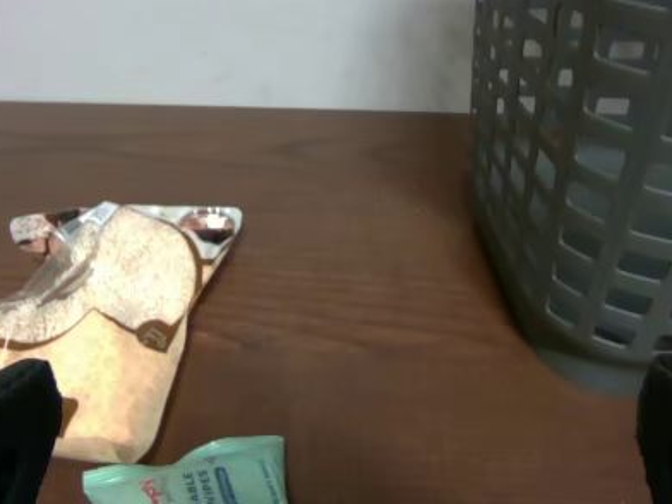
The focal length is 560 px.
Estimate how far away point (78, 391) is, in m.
0.28
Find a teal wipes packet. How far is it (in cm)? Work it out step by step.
Pixel: (227, 472)
Opposite edges: (91, 469), (283, 469)
Apparent span = 283 − 91 = 192 px
Real span ≈ 8.1 cm
Depth = focal length × real span ÷ apparent span = 560 × 8.1 ÷ 192 = 23.6 cm
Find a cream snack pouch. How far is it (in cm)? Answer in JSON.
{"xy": [95, 318], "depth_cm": 31.0}
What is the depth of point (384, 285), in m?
0.37
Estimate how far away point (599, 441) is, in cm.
27.5
